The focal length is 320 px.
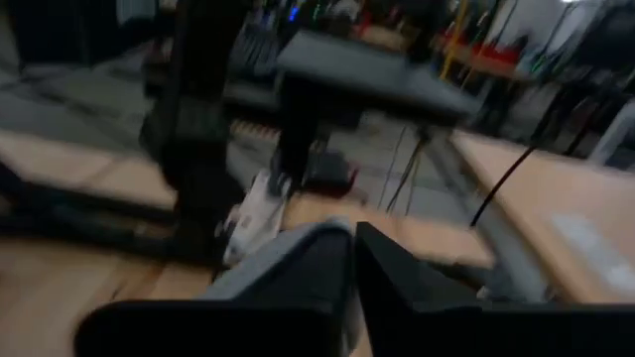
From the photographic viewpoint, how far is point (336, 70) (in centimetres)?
68.3

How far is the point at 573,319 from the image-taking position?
0.114 ft

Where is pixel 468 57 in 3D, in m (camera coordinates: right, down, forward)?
(1.591, -1.304, 3.406)

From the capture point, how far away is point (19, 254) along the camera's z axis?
325 mm

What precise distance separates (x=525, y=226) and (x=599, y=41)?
3.973 metres

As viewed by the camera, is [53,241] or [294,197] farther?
[294,197]

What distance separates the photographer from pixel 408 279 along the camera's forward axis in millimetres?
67

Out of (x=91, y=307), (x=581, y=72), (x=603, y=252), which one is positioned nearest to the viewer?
(x=91, y=307)

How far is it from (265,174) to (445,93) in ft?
1.704

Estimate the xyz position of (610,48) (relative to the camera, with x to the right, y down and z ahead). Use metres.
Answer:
(2.925, -1.321, 3.211)

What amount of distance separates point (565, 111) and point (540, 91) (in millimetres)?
337

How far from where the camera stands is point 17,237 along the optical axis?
0.341m

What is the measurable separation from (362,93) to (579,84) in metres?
3.947

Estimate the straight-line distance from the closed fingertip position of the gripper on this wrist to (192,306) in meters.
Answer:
0.078

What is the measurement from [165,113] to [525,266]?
0.505 m

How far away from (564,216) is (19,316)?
2.521ft

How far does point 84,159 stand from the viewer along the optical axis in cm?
49.1

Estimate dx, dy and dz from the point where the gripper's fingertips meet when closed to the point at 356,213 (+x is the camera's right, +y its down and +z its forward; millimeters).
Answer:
(49, 34, 398)

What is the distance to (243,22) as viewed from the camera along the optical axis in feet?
0.880

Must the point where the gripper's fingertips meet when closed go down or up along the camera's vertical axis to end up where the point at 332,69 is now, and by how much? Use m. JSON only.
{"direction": "up", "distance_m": 0.252}

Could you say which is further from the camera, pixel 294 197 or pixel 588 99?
pixel 588 99

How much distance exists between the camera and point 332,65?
0.723m

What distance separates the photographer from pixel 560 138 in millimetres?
3640

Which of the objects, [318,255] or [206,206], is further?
[206,206]

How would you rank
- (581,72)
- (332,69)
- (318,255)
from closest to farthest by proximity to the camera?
1. (318,255)
2. (332,69)
3. (581,72)

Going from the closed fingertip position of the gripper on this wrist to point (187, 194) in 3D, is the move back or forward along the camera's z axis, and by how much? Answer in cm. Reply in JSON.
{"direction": "forward", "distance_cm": 19.4}

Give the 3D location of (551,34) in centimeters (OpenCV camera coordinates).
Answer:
(248.8, -156.1, 342.4)
